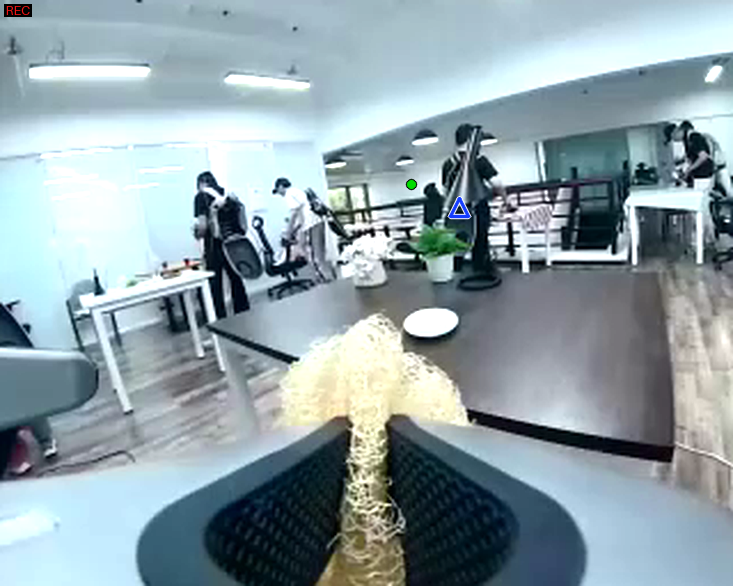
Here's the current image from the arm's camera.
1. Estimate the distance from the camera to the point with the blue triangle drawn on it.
113 centimeters
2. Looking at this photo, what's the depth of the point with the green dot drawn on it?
536 centimeters
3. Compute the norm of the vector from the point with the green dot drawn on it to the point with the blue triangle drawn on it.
449 centimeters
